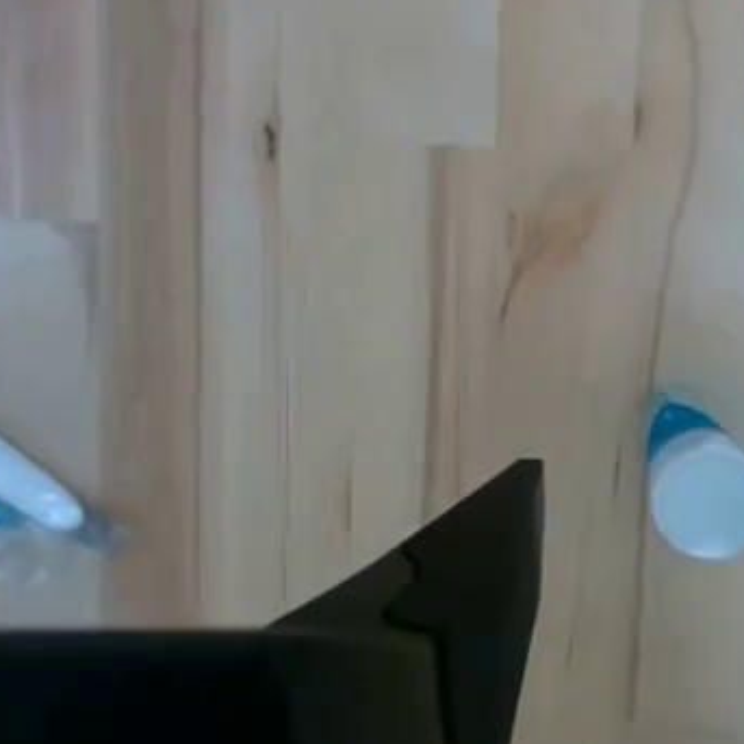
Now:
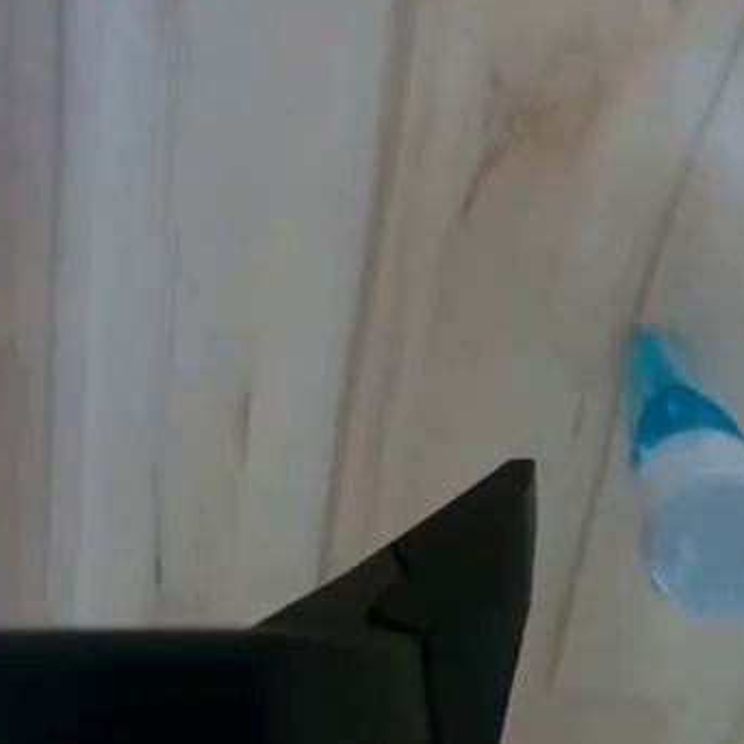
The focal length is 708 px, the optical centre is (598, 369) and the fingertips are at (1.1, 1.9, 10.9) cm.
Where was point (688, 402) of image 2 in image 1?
[685, 413]
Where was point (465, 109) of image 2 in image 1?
[491, 239]
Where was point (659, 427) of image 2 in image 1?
[662, 433]
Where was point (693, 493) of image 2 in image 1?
[686, 469]
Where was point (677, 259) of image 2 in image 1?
[675, 329]
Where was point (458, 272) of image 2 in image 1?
[503, 365]
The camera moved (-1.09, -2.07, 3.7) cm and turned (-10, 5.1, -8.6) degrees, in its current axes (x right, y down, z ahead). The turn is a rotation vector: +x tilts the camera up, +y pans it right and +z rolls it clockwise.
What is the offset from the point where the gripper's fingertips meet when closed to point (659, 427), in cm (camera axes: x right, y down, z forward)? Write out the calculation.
Same point in image 1: (662, 433)
Lens distortion: small
Without the rotation = (662, 433) rotated by (10, -5.1, 8.6) degrees = (598, 314)
Shift in y = 314 − 427 = -113 px
Pixels from centre = 314 − 369 = -55 px
Depth = (focal length × move down − pixels from centre × move ahead) ÷ shift = (708 × (-2.07) − (-55) × 3.7) ÷ (-113) = (-1465.56 − (-203.5)) ÷ (-113) = -1262.06 ÷ (-113) = 11.2 cm
Right of the camera = (x − centre x) × depth ÷ focal length = (659 − 598) × 11.2 ÷ 708 = 1.0 cm
Down from the camera = (y − centre y) × depth ÷ focal length = (427 − 369) × 11.2 ÷ 708 = 0.9 cm
Offset = (right, down, depth) − fingertips = (1.0, 0.9, 11.2) − (1.1, 1.9, 10.9) = (-0.1, -1.0, 0.3) cm
If I closed now, would that point be between the fingertips? maybe
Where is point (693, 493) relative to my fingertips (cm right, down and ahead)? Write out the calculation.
Same point in image 1: (686, 469)
Lens distortion: small
Without the rotation = (686, 469) rotated by (10, -5.1, 8.6) degrees = (616, 352)
Shift in y = 352 − 493 = -141 px
Pixels from centre = 352 − 369 = -17 px
Depth = (focal length × move down − pixels from centre × move ahead) ÷ shift = (708 × (-2.07) − (-17) × 3.7) ÷ (-141) = (-1465.56 − (-62.9)) ÷ (-141) = -1402.66 ÷ (-141) = 9.9 cm
Right of the camera = (x − centre x) × depth ÷ focal length = (693 − 598) × 9.9 ÷ 708 = 1.3 cm
Down from the camera = (y − centre y) × depth ÷ focal length = (493 − 369) × 9.9 ÷ 708 = 1.7 cm
Offset = (right, down, depth) − fingertips = (1.3, 1.7, 9.9) − (1.1, 1.9, 10.9) = (0.2, -0.2, -1.0) cm
If I closed now, would that point be between the fingertips? yes
